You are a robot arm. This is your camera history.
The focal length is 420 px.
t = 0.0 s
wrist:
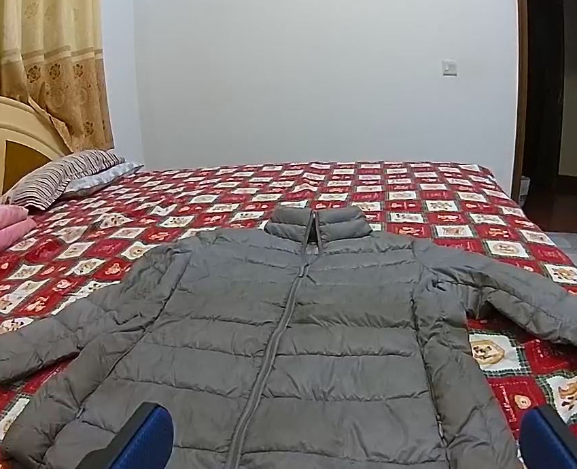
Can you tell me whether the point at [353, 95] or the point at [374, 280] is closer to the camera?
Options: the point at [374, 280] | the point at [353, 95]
the point at [374, 280]
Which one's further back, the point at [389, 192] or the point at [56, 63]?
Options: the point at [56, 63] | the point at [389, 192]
the point at [56, 63]
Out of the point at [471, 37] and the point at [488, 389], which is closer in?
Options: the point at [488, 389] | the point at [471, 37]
the point at [488, 389]
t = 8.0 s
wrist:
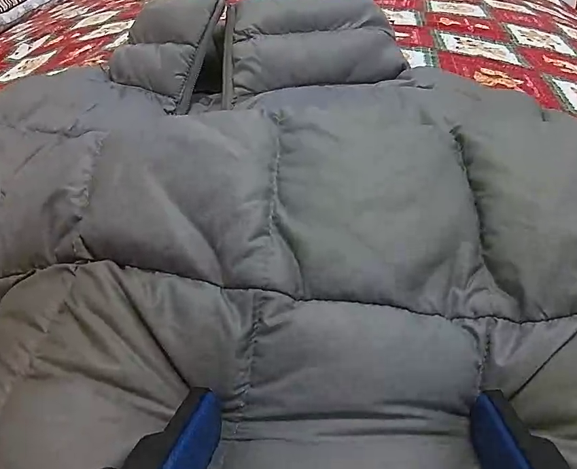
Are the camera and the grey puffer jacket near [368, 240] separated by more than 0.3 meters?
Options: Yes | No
No
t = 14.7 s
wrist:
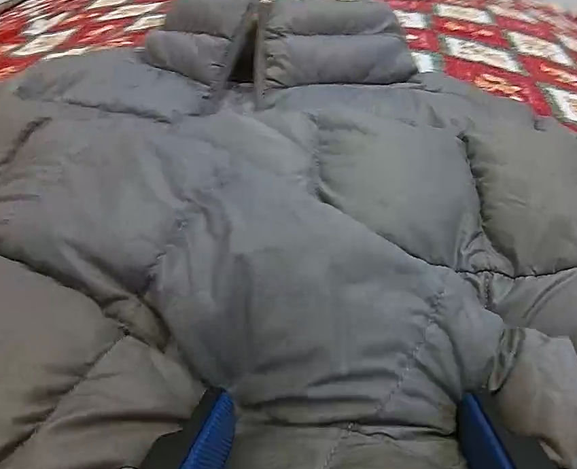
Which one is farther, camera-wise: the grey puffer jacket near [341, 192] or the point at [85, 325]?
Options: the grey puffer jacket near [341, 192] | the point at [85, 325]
the grey puffer jacket near [341, 192]
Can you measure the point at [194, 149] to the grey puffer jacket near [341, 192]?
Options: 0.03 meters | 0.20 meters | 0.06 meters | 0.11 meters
0.06 meters
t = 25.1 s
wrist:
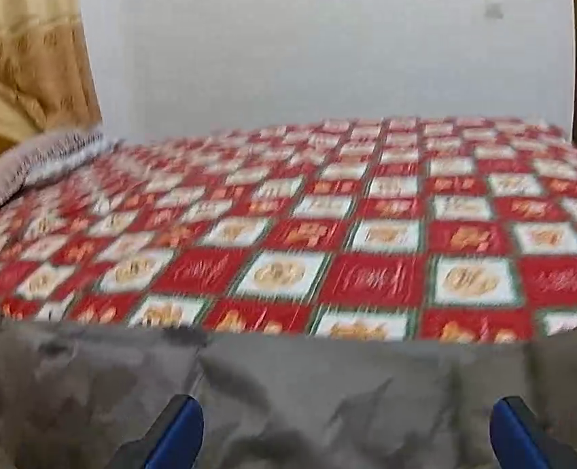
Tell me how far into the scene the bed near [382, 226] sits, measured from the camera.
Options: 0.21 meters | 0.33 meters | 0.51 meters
0.51 meters
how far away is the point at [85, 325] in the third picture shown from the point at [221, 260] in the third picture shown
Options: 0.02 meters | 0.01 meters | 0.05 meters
0.05 meters
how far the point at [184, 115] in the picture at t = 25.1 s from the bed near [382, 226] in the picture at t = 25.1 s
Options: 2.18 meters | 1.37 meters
2.18 meters
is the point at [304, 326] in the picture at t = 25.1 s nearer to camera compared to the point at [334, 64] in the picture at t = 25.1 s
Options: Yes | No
Yes
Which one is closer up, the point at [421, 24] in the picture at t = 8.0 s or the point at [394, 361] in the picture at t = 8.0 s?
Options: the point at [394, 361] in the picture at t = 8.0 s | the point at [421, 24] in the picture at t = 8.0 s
the point at [394, 361] in the picture at t = 8.0 s
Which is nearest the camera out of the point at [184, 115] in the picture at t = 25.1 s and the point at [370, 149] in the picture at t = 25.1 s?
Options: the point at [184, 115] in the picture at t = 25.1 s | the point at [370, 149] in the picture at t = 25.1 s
the point at [370, 149] in the picture at t = 25.1 s
